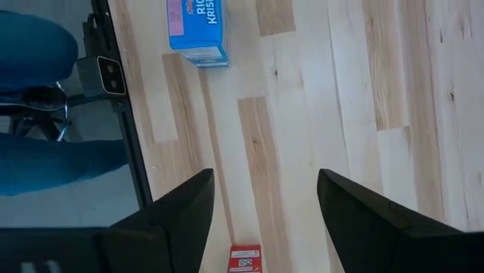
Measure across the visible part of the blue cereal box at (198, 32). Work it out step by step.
True size ≈ 4.4 cm
Edge pixels: (169, 35), (222, 31)
Size in the image = √((222 - 169)² + (35 - 31)²) = 53 px
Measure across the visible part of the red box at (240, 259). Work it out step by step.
True size ≈ 4.1 cm
Edge pixels: (229, 259), (261, 259)
Size in the image = 261 - 229 = 32 px
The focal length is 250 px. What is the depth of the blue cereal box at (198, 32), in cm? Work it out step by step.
Distance = focal length × true size / size in the image = 250 × 4.4 / 53 = 20.8 cm
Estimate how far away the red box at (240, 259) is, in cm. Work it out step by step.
Distance = focal length × true size / size in the image = 250 × 4.1 / 32 = 32.0 cm
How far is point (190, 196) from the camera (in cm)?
7.7
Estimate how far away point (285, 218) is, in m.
0.34
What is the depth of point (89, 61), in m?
0.27
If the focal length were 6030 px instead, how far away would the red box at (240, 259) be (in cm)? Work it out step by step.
Distance = focal length × true size / size in the image = 6030 × 4.1 / 32 = 772.6 cm
